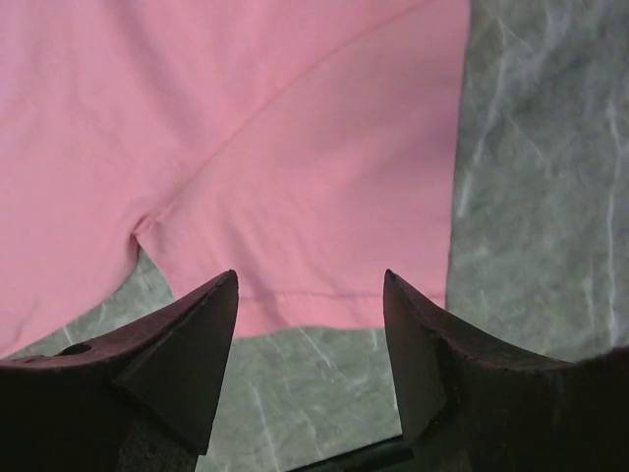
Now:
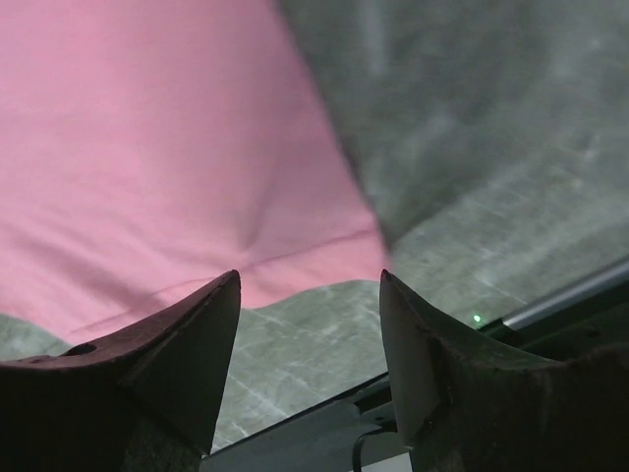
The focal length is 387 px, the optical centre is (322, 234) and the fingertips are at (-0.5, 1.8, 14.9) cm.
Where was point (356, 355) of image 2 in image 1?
[367, 413]
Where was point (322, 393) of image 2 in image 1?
[323, 451]
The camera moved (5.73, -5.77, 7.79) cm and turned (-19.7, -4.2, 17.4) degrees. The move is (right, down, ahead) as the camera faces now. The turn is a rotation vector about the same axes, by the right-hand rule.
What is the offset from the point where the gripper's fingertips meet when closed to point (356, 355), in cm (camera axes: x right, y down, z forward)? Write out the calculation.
Same point in image 1: (367, 413)
Lens distortion: small
With the camera's turn undone = (367, 413) rotated by (19.7, 4.2, -17.4) degrees = (420, 248)
Disparity in y = 248 - 355 = -107 px
Pixels from centre = 248 - 234 = 14 px
Depth = (focal length * move down - pixels from centre * move ahead) / disparity = (387 * (-5.77) - 14 * 7.79) / (-107) = (-2232.99 - 109.06) / (-107) = -2342.05 / (-107) = 21.9 cm
Right of the camera = (x - centre x) * depth / focal length = (356 - 322) * 21.9 / 387 = 1.9 cm
Down from the camera = (y - centre y) * depth / focal length = (355 - 234) * 21.9 / 387 = 6.8 cm
Offset = (right, down, depth) - fingertips = (1.9, 6.8, 21.9) - (-0.5, 1.8, 14.9) = (2.4, 5.0, 7.0) cm
Between the fingers? no
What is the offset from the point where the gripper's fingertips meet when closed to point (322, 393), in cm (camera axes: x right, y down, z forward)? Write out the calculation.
Same point in image 1: (323, 451)
Lens distortion: small
With the camera's turn undone = (323, 451) rotated by (19.7, 4.2, -17.4) degrees = (389, 289)
Disparity in y = 289 - 393 = -104 px
Pixels from centre = 289 - 234 = 55 px
Depth = (focal length * move down - pixels from centre * move ahead) / disparity = (387 * (-5.77) - 55 * 7.79) / (-104) = (-2232.99 - 428.45) / (-104) = -2661.44 / (-104) = 25.6 cm
Right of the camera = (x - centre x) * depth / focal length = (322 - 322) * 25.6 / 387 = 0.0 cm
Down from the camera = (y - centre y) * depth / focal length = (393 - 234) * 25.6 / 387 = 10.5 cm
Offset = (right, down, depth) - fingertips = (0.0, 10.5, 25.6) - (-0.5, 1.8, 14.9) = (0.5, 8.7, 10.7) cm
Between the fingers? no
